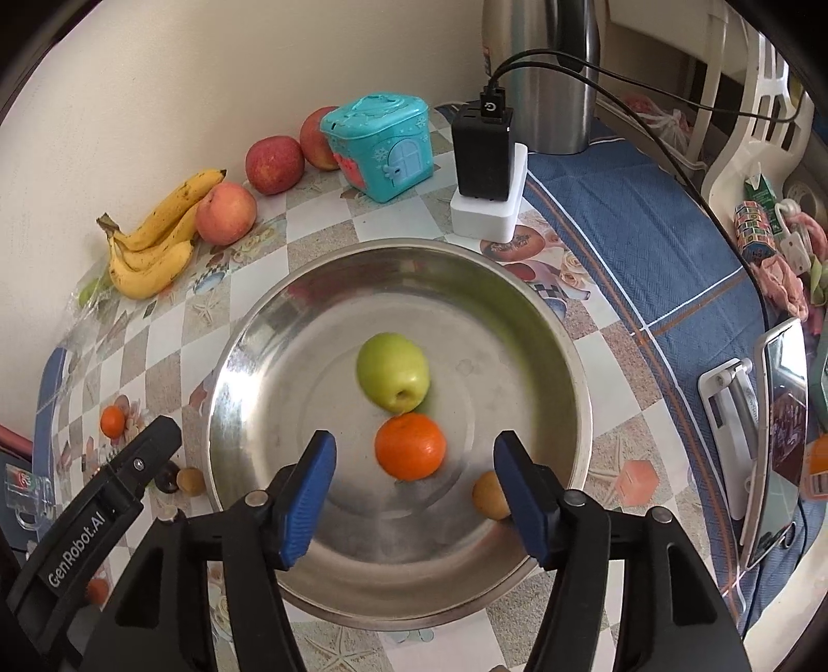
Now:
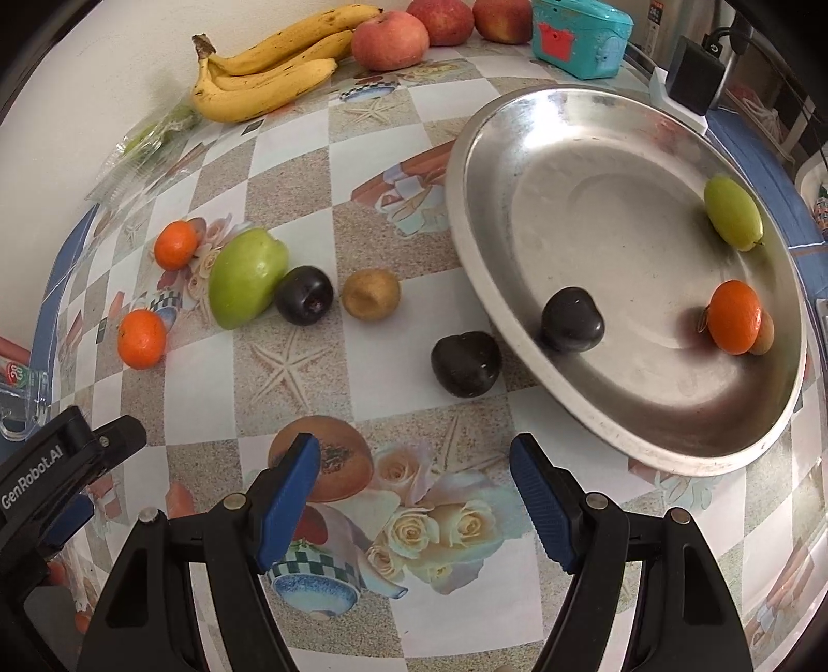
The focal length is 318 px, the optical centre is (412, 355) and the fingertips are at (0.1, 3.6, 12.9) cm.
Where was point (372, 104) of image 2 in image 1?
[208, 298]
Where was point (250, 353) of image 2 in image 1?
[155, 500]
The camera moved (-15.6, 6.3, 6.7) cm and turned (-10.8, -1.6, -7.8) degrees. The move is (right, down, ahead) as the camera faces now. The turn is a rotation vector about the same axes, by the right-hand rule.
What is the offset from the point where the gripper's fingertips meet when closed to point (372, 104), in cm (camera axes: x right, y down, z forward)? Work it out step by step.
In image 1: (208, 298)
Lens distortion: too large to triangulate
Estimated depth ≈ 19.1 cm
Right of the camera ≈ -3.1 cm
Down from the camera ≈ -19.9 cm
Offset = (right, down, depth) − fingertips = (-3.1, -19.9, 19.1) − (0.1, 3.6, 12.9) = (-3.2, -23.5, 6.2) cm
Between the fingers? no
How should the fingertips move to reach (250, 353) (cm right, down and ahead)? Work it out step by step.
In image 1: (155, 500)
Lens distortion: too large to triangulate
Estimated depth ≈ 15.4 cm
Right of the camera ≈ -8.6 cm
Down from the camera ≈ -0.1 cm
Offset = (right, down, depth) − fingertips = (-8.6, -0.1, 15.4) − (0.1, 3.6, 12.9) = (-8.7, -3.7, 2.5) cm
Between the fingers? no
